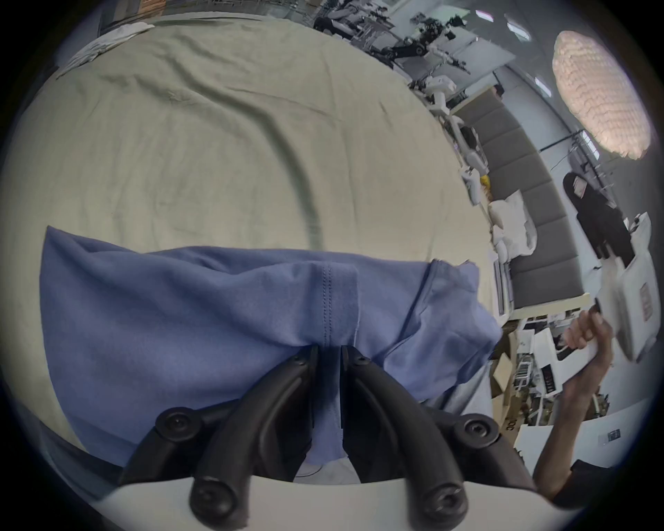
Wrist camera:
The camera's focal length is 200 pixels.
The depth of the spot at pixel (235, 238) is one hundred sixteen millimetres.
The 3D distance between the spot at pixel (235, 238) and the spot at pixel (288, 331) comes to sixty-eight millimetres.
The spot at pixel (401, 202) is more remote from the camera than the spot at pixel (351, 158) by thirty-one millimetres.
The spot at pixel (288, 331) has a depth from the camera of one hundred seven millimetres.
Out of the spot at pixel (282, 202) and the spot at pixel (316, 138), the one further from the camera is the spot at pixel (316, 138).
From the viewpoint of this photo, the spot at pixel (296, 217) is one hundred thirty-nine millimetres away.
